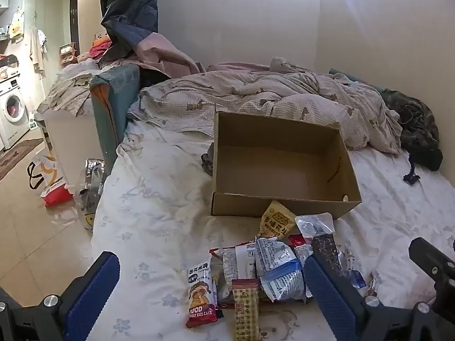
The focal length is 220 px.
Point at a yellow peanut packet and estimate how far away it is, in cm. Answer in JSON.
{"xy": [276, 219], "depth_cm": 33.4}
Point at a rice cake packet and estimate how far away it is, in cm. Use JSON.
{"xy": [200, 295], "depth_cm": 25.8}
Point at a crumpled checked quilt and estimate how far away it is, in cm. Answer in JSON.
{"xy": [273, 97], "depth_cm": 72.8}
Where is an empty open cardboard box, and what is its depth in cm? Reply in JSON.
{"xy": [283, 163], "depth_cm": 48.5}
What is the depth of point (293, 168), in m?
0.481
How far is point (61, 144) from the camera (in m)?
0.824
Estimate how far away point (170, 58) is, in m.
1.001
